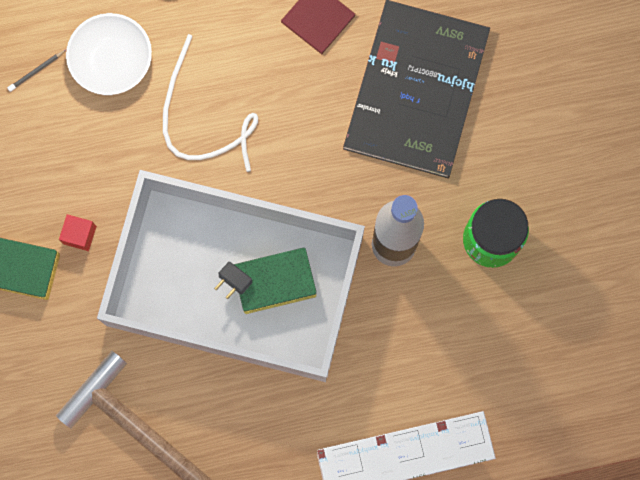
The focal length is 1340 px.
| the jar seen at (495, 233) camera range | 1.70 metres |
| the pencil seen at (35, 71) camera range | 1.84 metres |
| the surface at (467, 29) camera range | 1.84 metres |
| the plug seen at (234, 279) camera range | 1.74 metres |
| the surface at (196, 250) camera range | 1.79 metres |
